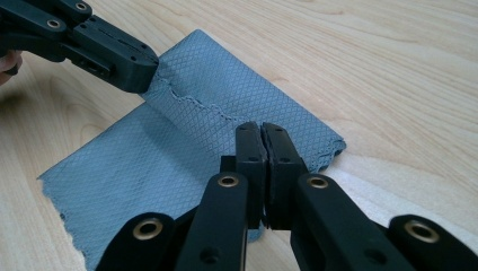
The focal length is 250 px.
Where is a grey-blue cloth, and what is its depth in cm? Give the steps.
Location: (141, 171)
Edge pixels: (53, 202), (279, 89)
Apparent size = √((279 − 53)² + (202 − 89)²) = 253 px
True size ≈ 15.0 cm
Depth = focal length × true size ÷ apparent size = 250 × 15.0 ÷ 253 = 14.8 cm
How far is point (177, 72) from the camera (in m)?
0.158
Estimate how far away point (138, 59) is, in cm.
12.5
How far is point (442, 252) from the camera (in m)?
0.049
